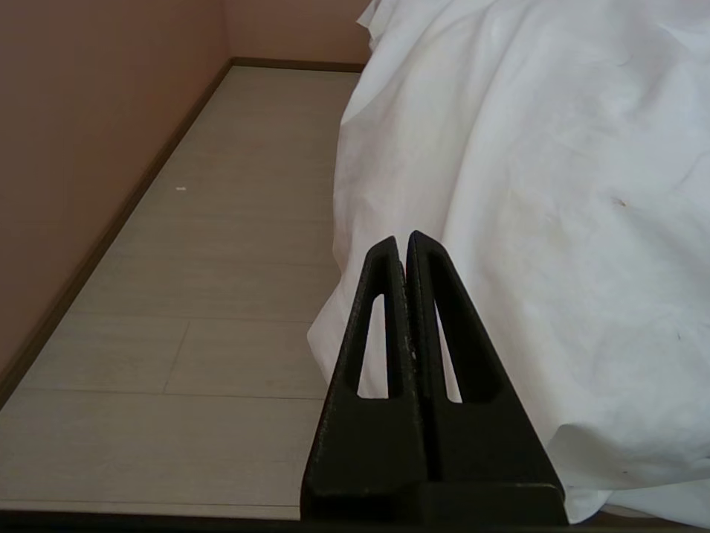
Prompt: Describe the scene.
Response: A black gripper points forward over a large, wrinkled white cloth that fills the right side of the view. To the left is a strip of pale plank-style flooring, bordered by brownish-pink walls with dark baseboards.

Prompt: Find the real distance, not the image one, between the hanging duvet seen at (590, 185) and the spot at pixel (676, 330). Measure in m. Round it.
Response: 0.09

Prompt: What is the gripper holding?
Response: Nothing, its jaws look closed and empty

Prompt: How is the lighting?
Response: The lighting is dim and soft, with the left side of the room darker than the right.

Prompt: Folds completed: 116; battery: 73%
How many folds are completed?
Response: 116 folds have been completed.

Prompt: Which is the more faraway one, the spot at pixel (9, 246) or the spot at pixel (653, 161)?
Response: spot at pixel (9, 246)

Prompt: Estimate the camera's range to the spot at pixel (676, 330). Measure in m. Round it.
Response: 0.24

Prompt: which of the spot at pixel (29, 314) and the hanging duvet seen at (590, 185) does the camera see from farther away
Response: spot at pixel (29, 314)

